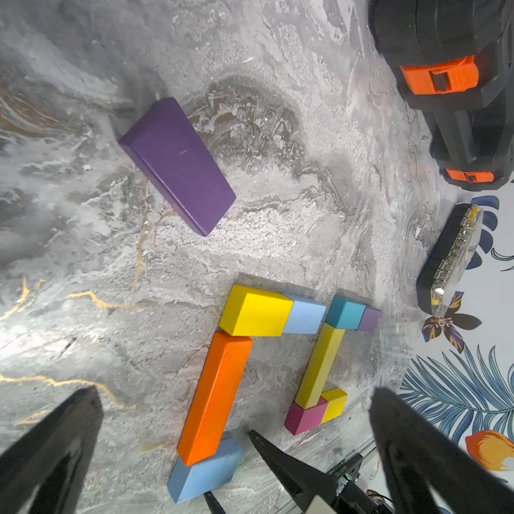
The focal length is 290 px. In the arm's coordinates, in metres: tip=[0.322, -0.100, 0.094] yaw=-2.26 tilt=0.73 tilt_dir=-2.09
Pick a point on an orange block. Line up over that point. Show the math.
Orange block: pixel (228, 354)
Going straight down, the gripper lands at: (131, 301)
Offset right in the picture: about 0.055 m
Offset up in the picture: about -0.054 m
Picture right, in the arm's axes = (cos(yaw), sin(yaw)) = (cos(-2.26), sin(-2.26)) = (-0.636, -0.772)
Picture up, in the arm's axes = (-sin(yaw), cos(yaw)) = (0.772, -0.636)
Move = offset right * picture right + offset up * picture up = 0.055 * (-0.636, -0.772) + (-0.054) * (0.772, -0.636) = (-0.077, -0.008) m
Target = tip + move = (0.322, -0.100) + (-0.077, -0.008) = (0.245, -0.108) m
Distance to move = sqrt((-0.077)^2 + (-0.008)^2) = 0.077 m
Lined up before the move (within 0.02 m)? 0.077 >= 0.02, so no
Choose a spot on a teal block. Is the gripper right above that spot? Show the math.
Teal block: pixel (345, 313)
Going straight down, the gripper lands at: (131, 301)
Offset right in the picture: about 0.218 m
Offset up in the picture: about -0.094 m
Picture right, in the arm's axes = (cos(yaw), sin(yaw)) = (cos(-2.26), sin(-2.26)) = (-0.636, -0.772)
Picture up, in the arm's axes = (-sin(yaw), cos(yaw)) = (0.772, -0.636)
Move = offset right * picture right + offset up * picture up = 0.218 * (-0.636, -0.772) + (-0.094) * (0.772, -0.636) = (-0.211, -0.109) m
Target = tip + move = (0.322, -0.100) + (-0.211, -0.109) = (0.111, -0.209) m
Distance to move = sqrt((-0.211)^2 + (-0.109)^2) = 0.237 m
Lined up (within 0.02 m)? 0.237 >= 0.02, so no
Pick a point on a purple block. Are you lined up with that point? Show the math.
Purple block: pixel (162, 143)
Going straight down, the gripper lands at: (131, 301)
Offset right in the picture: about 0.017 m
Offset up in the picture: about 0.076 m
Picture right, in the arm's axes = (cos(yaw), sin(yaw)) = (cos(-2.26), sin(-2.26)) = (-0.636, -0.772)
Picture up, in the arm's axes = (-sin(yaw), cos(yaw)) = (0.772, -0.636)
Move = offset right * picture right + offset up * picture up = 0.017 * (-0.636, -0.772) + 0.076 * (0.772, -0.636) = (0.048, -0.061) m
Target = tip + move = (0.322, -0.100) + (0.048, -0.061) = (0.370, -0.161) m
Distance to move = sqrt(0.048^2 + (-0.061)^2) = 0.078 m
Lined up (within 0.02 m)? 0.078 >= 0.02, so no
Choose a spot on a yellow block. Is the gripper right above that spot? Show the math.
Yellow block: pixel (256, 311)
Going straight down, the gripper lands at: (131, 301)
Offset right in the picture: about 0.080 m
Offset up in the picture: about -0.033 m
Picture right, in the arm's axes = (cos(yaw), sin(yaw)) = (cos(-2.26), sin(-2.26)) = (-0.636, -0.772)
Picture up, in the arm's axes = (-sin(yaw), cos(yaw)) = (0.772, -0.636)
Move = offset right * picture right + offset up * picture up = 0.080 * (-0.636, -0.772) + (-0.033) * (0.772, -0.636) = (-0.076, -0.041) m
Target = tip + move = (0.322, -0.100) + (-0.076, -0.041) = (0.246, -0.141) m
Distance to move = sqrt((-0.076)^2 + (-0.041)^2) = 0.086 m
Lined up (within 0.02 m)? 0.086 >= 0.02, so no
